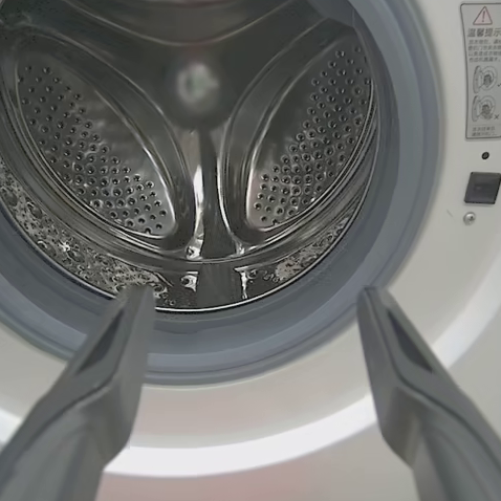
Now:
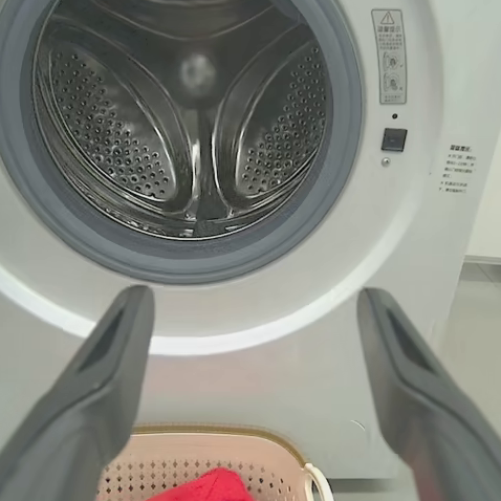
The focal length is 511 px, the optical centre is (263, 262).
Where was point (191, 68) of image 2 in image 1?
[189, 80]
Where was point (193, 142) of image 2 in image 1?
[194, 167]
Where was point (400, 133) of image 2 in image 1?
[492, 179]
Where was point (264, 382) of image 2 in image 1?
[298, 500]
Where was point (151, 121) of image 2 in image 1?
[143, 144]
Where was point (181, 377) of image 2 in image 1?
out of view
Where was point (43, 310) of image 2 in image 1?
out of view
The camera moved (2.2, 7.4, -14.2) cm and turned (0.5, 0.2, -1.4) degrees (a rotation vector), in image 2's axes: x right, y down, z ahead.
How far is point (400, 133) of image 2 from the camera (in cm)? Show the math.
Match in image 1: (492, 179)
Lens distortion: small
Corrected for the turn = (492, 179) rotated by (-0.5, -0.2, 1.4) degrees = (491, 189)
Shift in x = 491 - 400 = 91 px
Pixels from centre = 491 - 263 = 228 px
Depth = (focal length * move right - pixels from centre * move ahead) / shift = (511 * 2.2 - 228 * (-14.2)) / 91 = (1124.2 - (-3237.6)) / 91 = 4361.8 / 91 = 47.9 cm
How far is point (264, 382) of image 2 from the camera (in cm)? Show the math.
Match in image 1: (298, 500)
Lens distortion: small
Corrected for the turn = (298, 500) rotated by (-0.5, -0.2, 1.4) degrees = (290, 506)
Shift in y = 506 - 382 = 124 px
Pixels from centre = 506 - 262 = 244 px
Depth = (focal length * move down - pixels from centre * move ahead) / shift = (511 * 7.4 - 244 * (-14.2)) / 124 = (3781.4 - (-3464.8)) / 124 = 7246.2 / 124 = 58.4 cm
